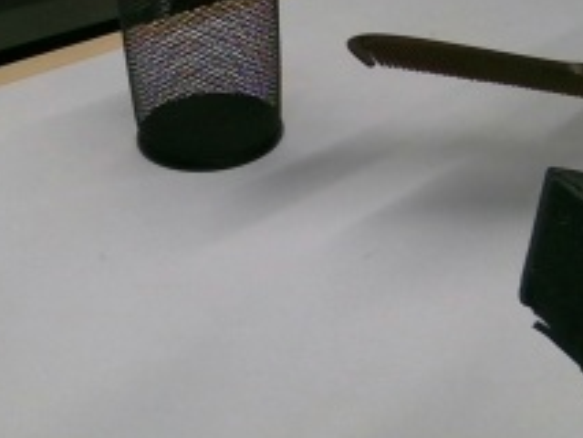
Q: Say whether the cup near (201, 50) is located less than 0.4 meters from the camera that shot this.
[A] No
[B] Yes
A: [B] Yes
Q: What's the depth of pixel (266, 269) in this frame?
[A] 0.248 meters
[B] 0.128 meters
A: [A] 0.248 meters
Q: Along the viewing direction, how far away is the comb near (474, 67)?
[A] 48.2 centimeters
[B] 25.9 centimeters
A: [B] 25.9 centimeters
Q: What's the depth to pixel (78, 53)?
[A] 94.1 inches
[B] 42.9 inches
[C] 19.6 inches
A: [C] 19.6 inches
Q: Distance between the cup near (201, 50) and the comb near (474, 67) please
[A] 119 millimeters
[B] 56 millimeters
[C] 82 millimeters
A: [A] 119 millimeters
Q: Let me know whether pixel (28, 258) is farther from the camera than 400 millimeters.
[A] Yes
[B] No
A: [B] No
